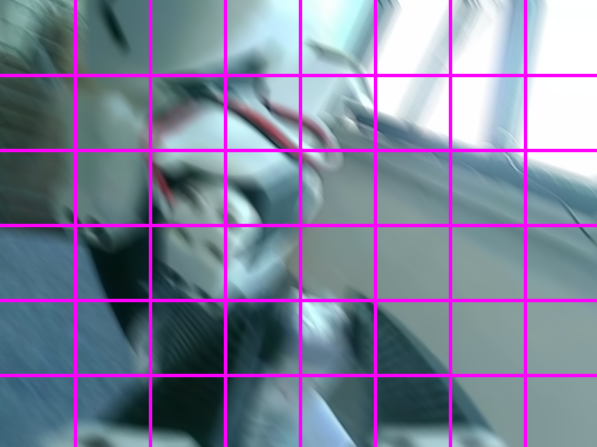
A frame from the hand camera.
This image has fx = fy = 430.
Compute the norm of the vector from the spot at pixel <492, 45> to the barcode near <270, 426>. 39 in
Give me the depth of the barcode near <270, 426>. 6 in
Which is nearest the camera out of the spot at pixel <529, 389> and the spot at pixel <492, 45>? the spot at pixel <529, 389>
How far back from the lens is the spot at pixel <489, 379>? 18 in
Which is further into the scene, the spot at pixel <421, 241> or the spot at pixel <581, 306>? the spot at pixel <421, 241>
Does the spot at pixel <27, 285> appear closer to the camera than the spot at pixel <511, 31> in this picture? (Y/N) Y
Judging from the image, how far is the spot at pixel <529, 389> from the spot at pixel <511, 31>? 31 in
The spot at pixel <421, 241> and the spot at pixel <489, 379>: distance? 7 in
